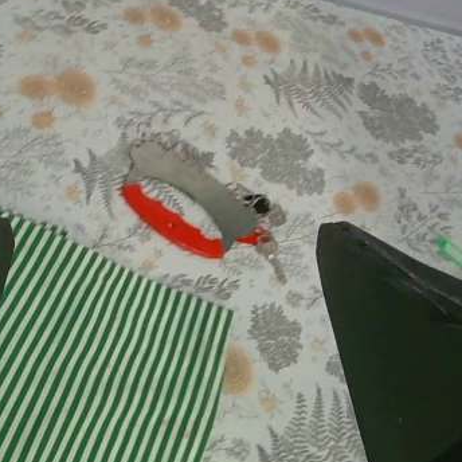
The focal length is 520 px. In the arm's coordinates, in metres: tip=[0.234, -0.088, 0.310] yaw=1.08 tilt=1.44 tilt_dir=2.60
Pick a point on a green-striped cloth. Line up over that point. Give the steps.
Green-striped cloth: pixel (98, 384)
Where the gripper would land: (15, 385)
Gap right in the image ≈ 0.063 m
Gap up in the image ≈ 0.004 m
Image right, in the arm's axes = (cos(yaw), sin(yaw)) = (cos(1.08), sin(1.08)) = (0.471, 0.882)
Image up, in the arm's axes = (-sin(yaw), cos(yaw)) = (-0.882, 0.471)
Move = gap right × image right + gap up × image up = 0.063 × (0.471, 0.882) + 0.004 × (-0.882, 0.471) = (0.026, 0.057) m
Goal = tip + move = (0.234, -0.088) + (0.026, 0.057) = (0.260, -0.031) m
Distance to move = √(0.026² + 0.057²) = 0.063 m
Lined up already (within 0.02 m)? 0.063 ≥ 0.02, so no
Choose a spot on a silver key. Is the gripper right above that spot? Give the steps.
Silver key: pixel (266, 246)
Where the gripper would land: (15, 385)
Gap right in the image ≈ 0.230 m
Gap up in the image ≈ 0.148 m
Image right, in the arm's axes = (cos(yaw), sin(yaw)) = (cos(1.08), sin(1.08)) = (0.471, 0.882)
Image up, in the arm's axes = (-sin(yaw), cos(yaw)) = (-0.882, 0.471)
Move = gap right × image right + gap up × image up = 0.230 × (0.471, 0.882) + 0.148 × (-0.882, 0.471) = (-0.022, 0.273) m
Goal = tip + move = (0.234, -0.088) + (-0.022, 0.273) = (0.212, 0.185) m
Distance to move = √((-0.022)² + 0.273²) = 0.274 m
Lined up (within 0.02 m)? 0.274 ≥ 0.02, so no
